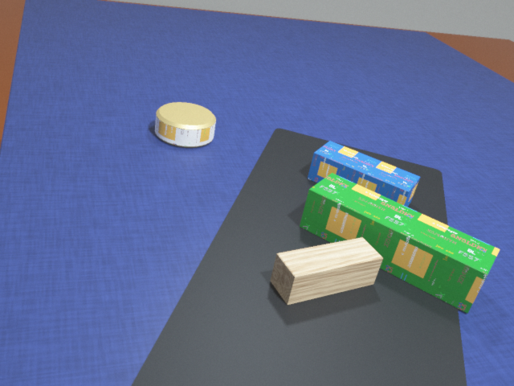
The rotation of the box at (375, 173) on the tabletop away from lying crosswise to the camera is 31°.
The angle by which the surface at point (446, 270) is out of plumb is 0°.
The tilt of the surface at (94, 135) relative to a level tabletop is 0°.
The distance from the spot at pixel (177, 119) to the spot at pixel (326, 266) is 336 millimetres.
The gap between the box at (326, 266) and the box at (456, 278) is 14 millimetres.
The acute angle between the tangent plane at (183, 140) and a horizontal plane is 90°.
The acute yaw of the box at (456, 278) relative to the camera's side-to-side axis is 34°.
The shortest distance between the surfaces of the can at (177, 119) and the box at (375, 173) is 151 millimetres.
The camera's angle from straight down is 59°.
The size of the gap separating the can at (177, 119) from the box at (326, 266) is 278 millimetres.
